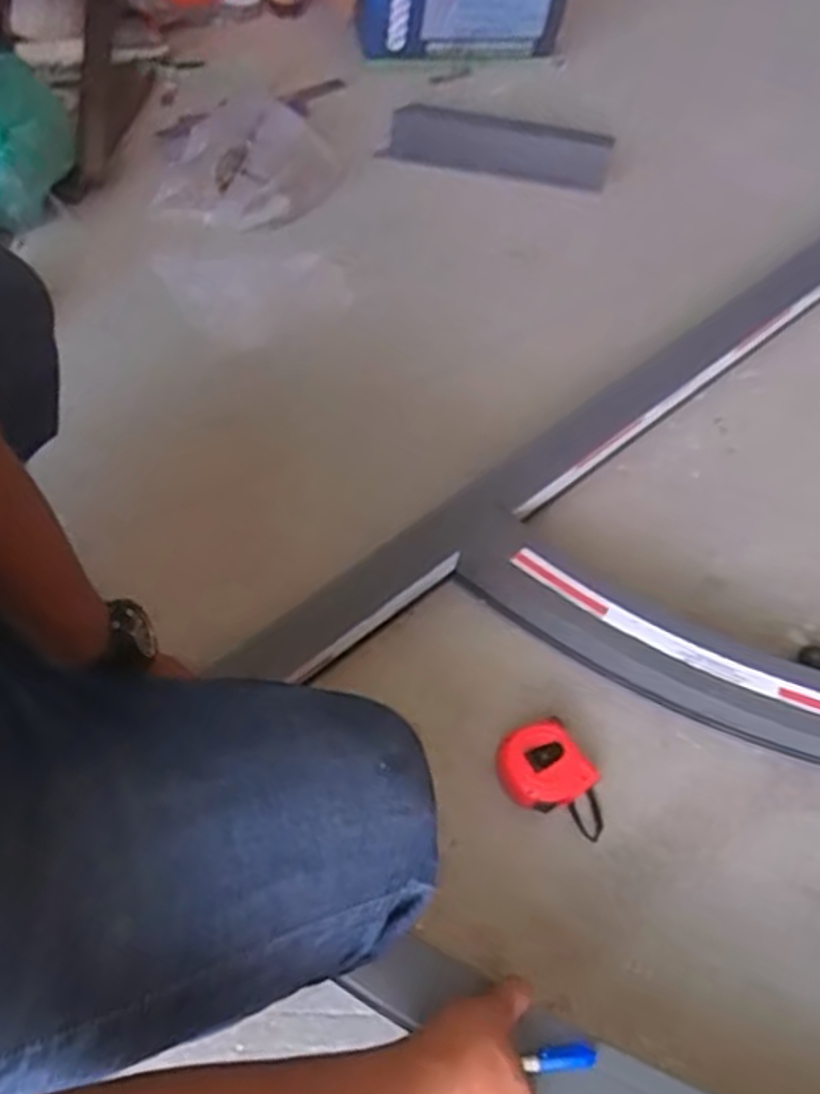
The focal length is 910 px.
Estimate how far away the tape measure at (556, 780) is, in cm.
79.4
